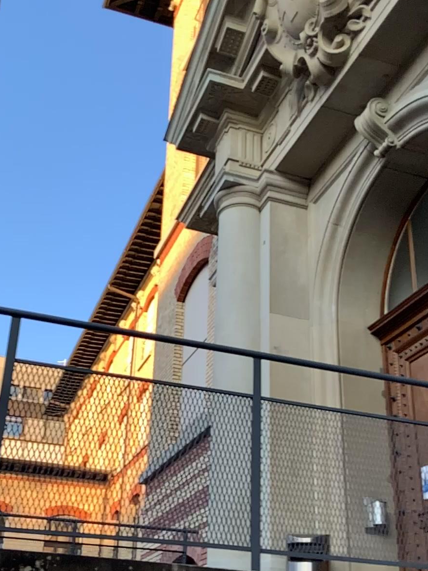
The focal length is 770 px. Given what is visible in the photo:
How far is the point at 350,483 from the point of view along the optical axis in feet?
11.0

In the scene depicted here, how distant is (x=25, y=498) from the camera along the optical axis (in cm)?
286

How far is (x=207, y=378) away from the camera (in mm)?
3336

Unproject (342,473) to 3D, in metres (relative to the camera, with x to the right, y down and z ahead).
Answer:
(0.57, 0.83, 3.36)

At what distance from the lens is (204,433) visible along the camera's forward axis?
10.6ft

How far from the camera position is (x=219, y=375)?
335 centimetres

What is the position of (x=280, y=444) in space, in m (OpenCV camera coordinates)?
(0.29, 0.69, 3.31)

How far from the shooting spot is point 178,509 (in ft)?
10.1

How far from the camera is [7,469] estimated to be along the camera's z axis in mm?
2856

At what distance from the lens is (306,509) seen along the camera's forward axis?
10.6 feet

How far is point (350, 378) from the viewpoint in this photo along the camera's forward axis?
11.6 ft
